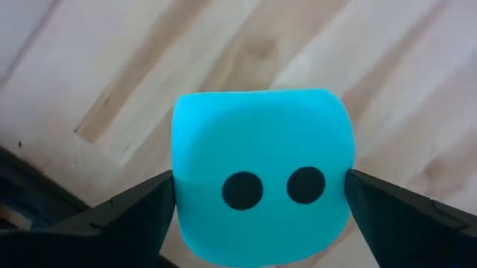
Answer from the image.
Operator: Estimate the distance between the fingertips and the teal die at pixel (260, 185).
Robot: 1.2 cm
